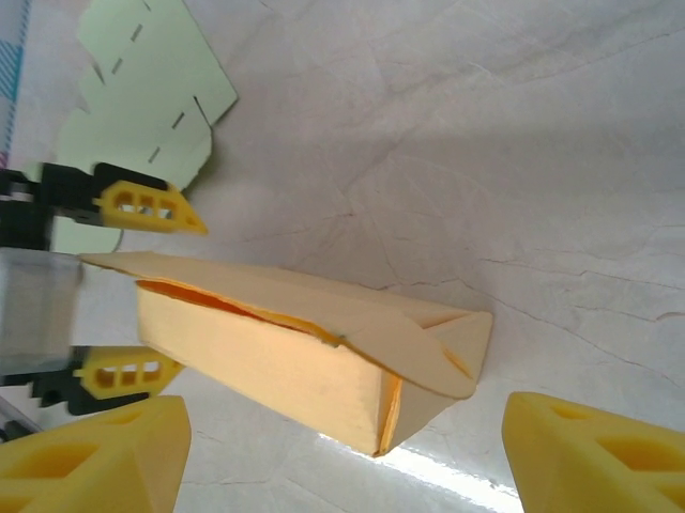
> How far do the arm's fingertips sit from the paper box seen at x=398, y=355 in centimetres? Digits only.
2.6
